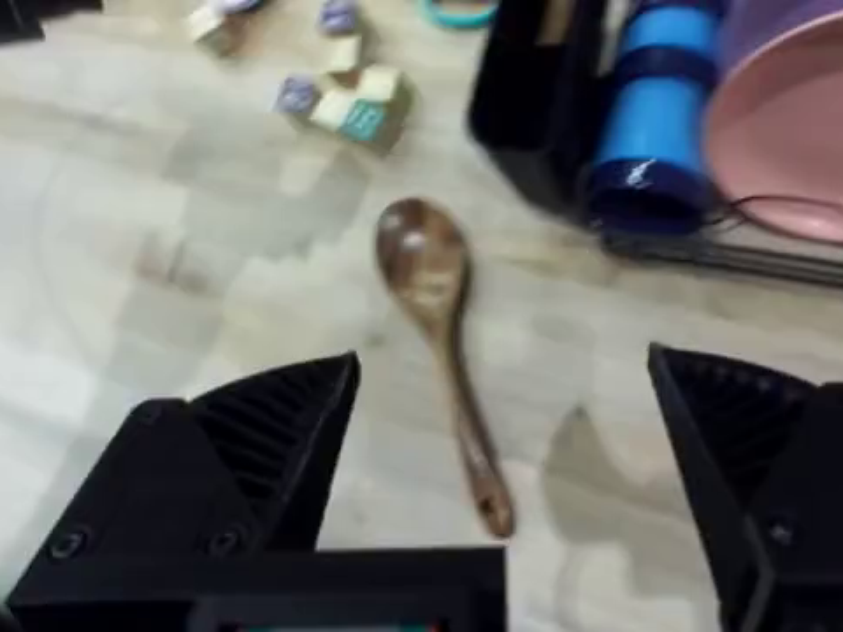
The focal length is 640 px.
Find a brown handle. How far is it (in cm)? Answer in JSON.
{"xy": [478, 457], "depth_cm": 44.7}
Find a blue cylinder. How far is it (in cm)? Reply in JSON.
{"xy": [650, 185], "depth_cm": 37.8}
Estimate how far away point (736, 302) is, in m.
0.443
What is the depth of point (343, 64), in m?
0.529
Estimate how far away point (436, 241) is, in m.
0.490
